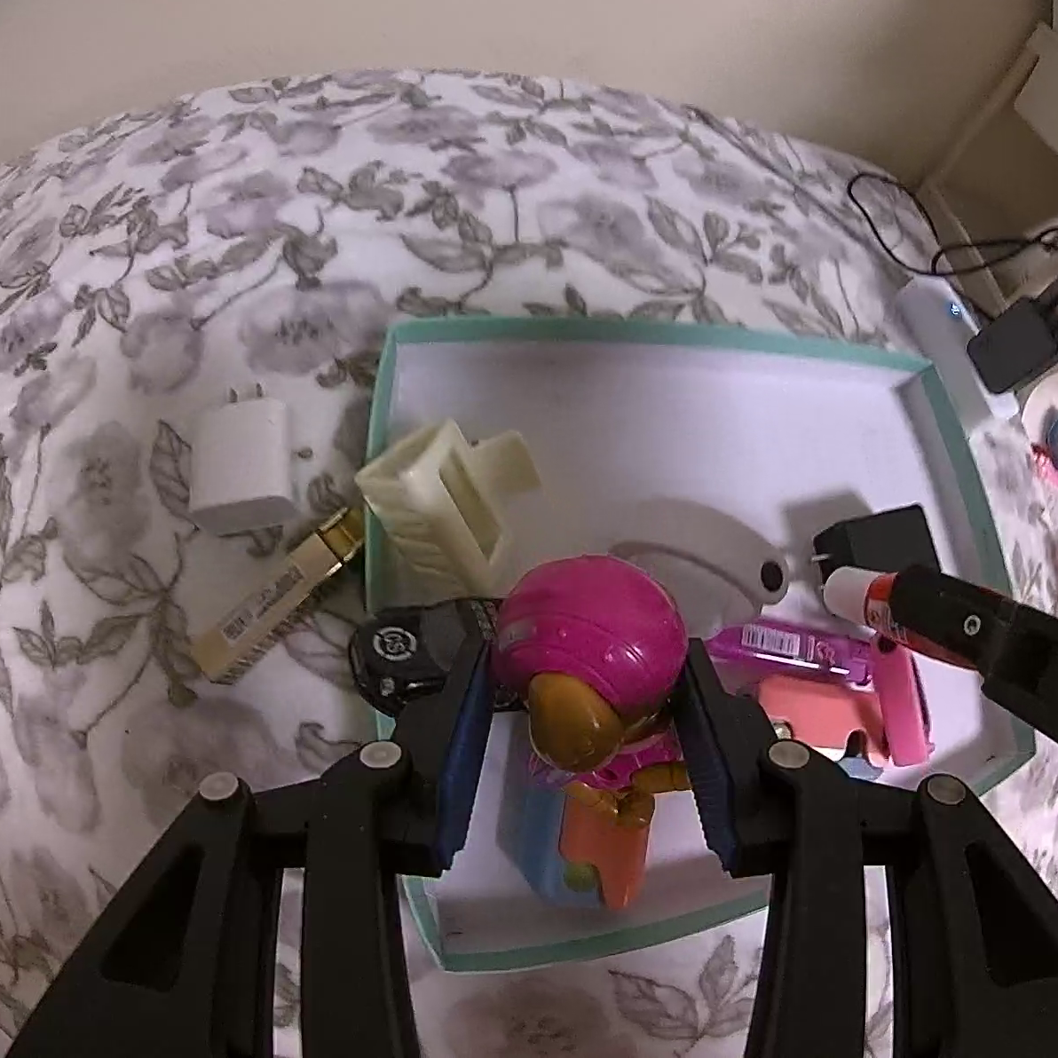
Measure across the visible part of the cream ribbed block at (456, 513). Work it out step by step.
Physical size ≈ 5.5 cm
Endpoints: (395, 551), (534, 466)
Apparent size = √((534 - 395)² + (551 - 466)²) = 163 px
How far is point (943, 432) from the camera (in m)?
0.261
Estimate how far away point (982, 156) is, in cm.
39.0
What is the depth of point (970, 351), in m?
0.281
